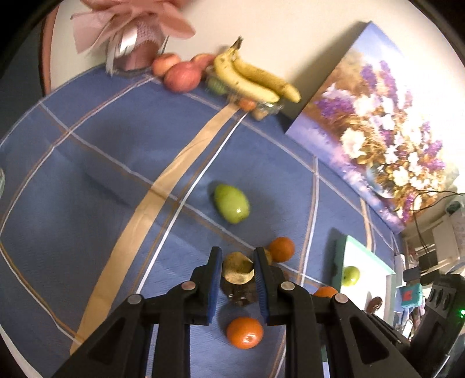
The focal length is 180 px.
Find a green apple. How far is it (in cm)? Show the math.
Location: (231, 202)
Opposite edges: (219, 184), (243, 219)
Span in pixels = sqrt((243 - 219)^2 + (219 - 184)^2) = 42 px
Physical span: about 5.2 cm
Distance = focal length * physical span / span in pixels = 180 * 5.2 / 42 = 22.3 cm
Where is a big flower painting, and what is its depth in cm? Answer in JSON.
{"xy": [364, 124], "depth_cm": 30.6}
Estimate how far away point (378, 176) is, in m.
0.373
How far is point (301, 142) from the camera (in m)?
0.389
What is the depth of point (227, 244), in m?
0.213
